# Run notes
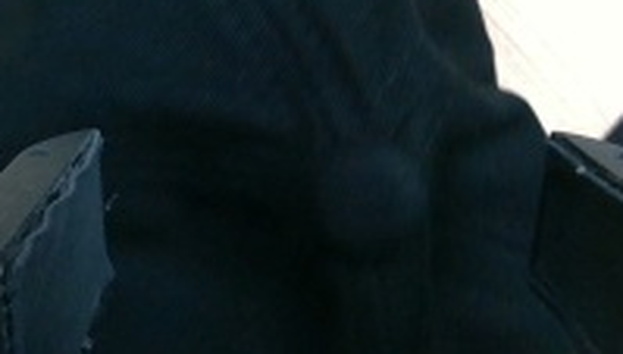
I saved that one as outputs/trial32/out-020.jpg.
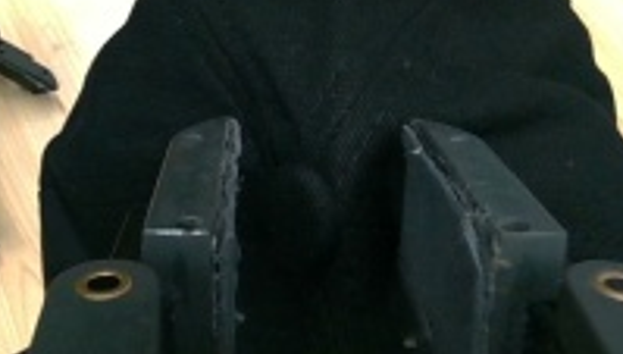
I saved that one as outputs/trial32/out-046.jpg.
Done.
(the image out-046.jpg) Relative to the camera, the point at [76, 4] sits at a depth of 16 inches.
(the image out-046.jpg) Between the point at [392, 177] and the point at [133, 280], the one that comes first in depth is the point at [133, 280].
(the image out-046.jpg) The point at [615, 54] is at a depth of 17 inches.
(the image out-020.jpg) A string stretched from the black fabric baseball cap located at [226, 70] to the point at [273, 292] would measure 2 inches.
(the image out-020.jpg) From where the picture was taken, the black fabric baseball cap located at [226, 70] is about 5 inches away.
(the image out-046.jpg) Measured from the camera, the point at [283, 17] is 5 inches away.
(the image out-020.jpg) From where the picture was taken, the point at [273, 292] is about 6 inches away.
